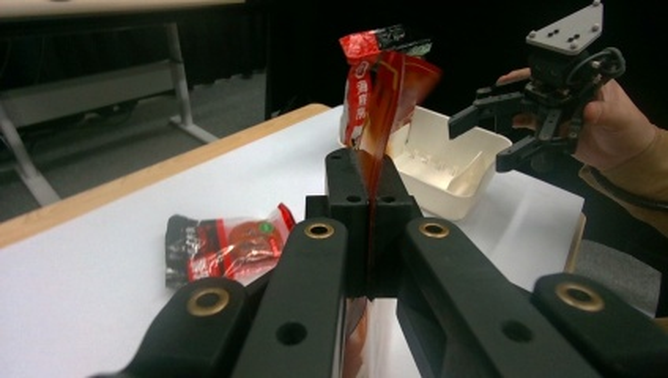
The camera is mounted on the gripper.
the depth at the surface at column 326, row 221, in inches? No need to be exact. The surface at column 326, row 221 sits about 3 in away.
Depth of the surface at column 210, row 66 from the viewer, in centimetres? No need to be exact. Estimated at 248 cm.
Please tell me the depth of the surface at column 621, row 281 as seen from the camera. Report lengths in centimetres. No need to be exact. 120 cm.
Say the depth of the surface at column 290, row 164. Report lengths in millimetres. Looks like 570 mm.
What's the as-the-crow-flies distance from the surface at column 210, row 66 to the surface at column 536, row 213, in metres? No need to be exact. The distance is about 2.48 m.
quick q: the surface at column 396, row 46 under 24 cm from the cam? No
